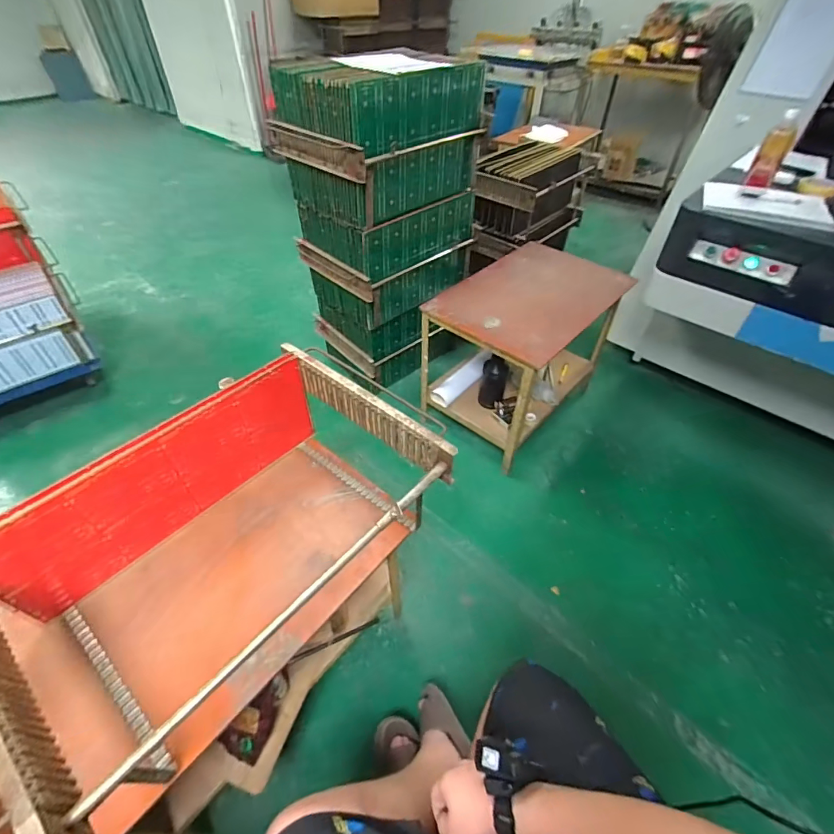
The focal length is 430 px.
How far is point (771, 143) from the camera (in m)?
1.180
